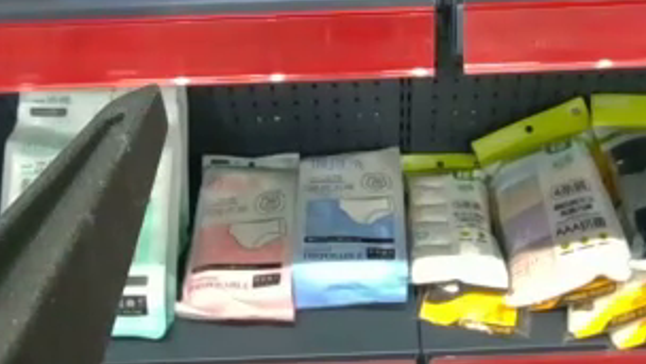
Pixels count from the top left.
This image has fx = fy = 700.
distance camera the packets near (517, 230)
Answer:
0.789 m
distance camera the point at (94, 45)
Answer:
0.403 m
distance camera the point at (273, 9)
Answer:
0.397 m
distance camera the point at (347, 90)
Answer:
0.817 m
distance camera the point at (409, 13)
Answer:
0.393 m
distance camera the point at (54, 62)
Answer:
0.409 m
